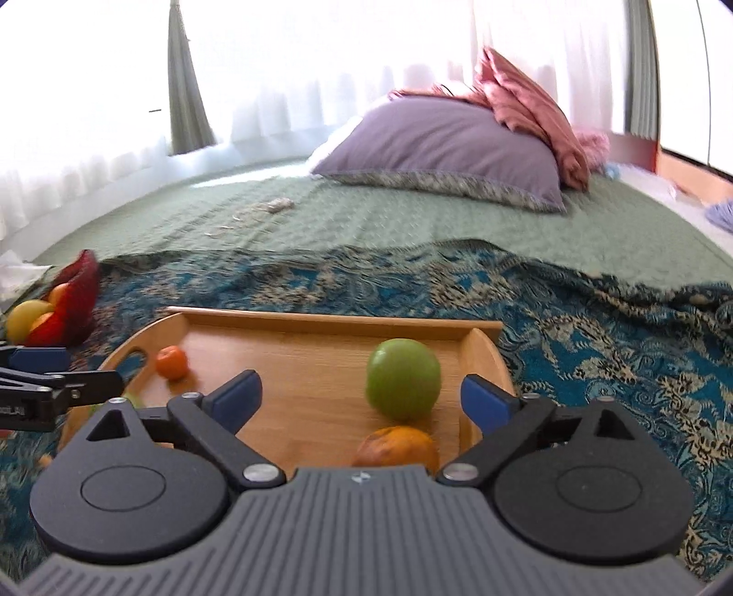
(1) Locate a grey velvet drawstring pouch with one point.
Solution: This image doesn't seem to have a grey velvet drawstring pouch in it.
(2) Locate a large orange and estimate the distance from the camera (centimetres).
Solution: (397, 449), 16.7 centimeters
